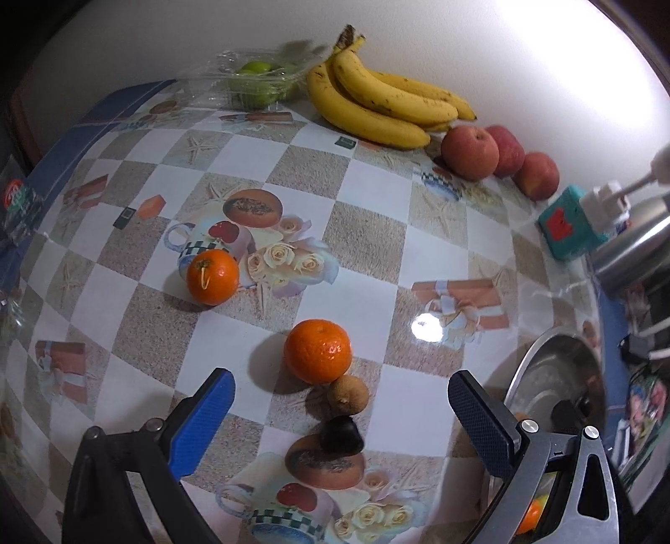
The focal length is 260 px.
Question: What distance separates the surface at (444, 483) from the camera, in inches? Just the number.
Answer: 5.7

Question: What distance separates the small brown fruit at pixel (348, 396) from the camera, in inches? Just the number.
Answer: 5.5

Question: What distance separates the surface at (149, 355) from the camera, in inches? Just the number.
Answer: 5.6

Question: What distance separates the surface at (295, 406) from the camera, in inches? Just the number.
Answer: 6.0

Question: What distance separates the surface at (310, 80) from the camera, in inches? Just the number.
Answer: 8.9

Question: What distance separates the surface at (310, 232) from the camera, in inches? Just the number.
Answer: 7.9

